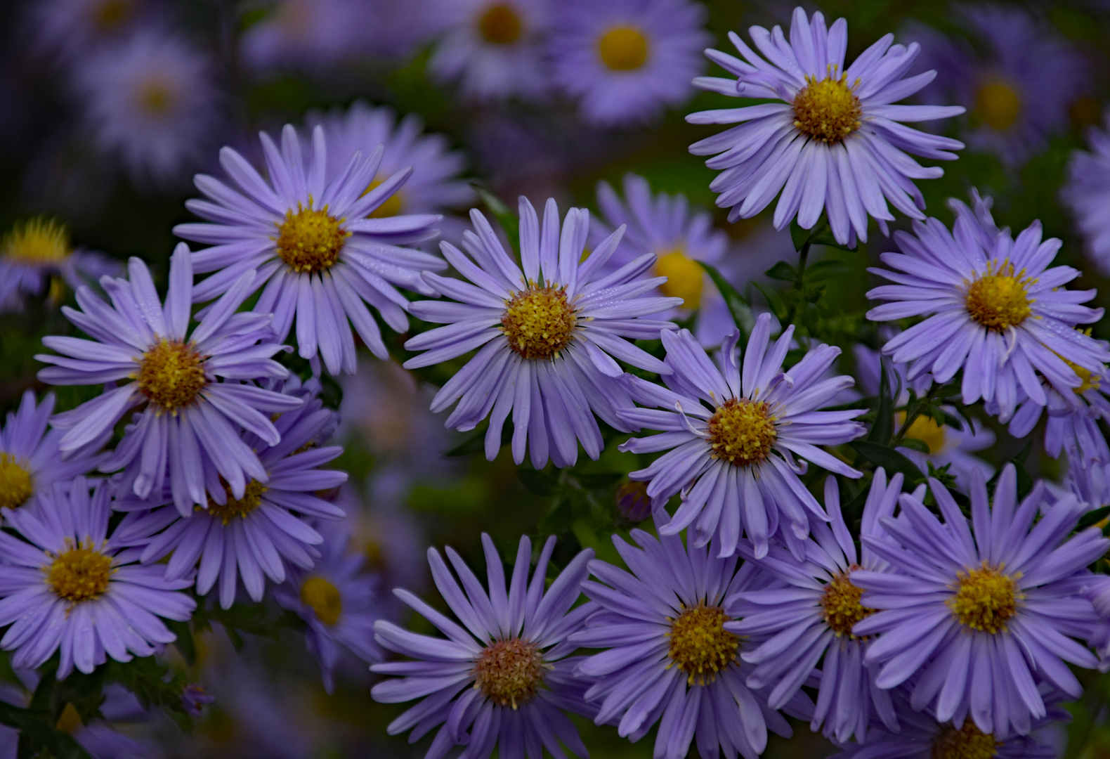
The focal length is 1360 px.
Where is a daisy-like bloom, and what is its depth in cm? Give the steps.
Pixel: (821, 130)
Edges: (686, 117), (955, 157)
Apparent span = sqrt((955 - 686)^2 + (157 - 117)^2) = 272 px
Actual span ≈ 3.7 cm
Distance = focal length * actual span / apparent span = 1360 * 3.7 / 272 = 18.5 cm
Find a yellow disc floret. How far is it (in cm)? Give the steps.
Pixel: (702, 642)
Edges: (702, 601), (702, 684)
Apparent span = 684 - 601 = 83 px
Actual span ≈ 1.0 cm
Distance = focal length * actual span / apparent span = 1360 * 1.0 / 83 = 16.4 cm
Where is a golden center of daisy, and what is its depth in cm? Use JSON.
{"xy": [539, 322], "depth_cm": 17.6}
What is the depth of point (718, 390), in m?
0.174
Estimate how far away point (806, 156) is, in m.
0.182
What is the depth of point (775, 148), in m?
0.184
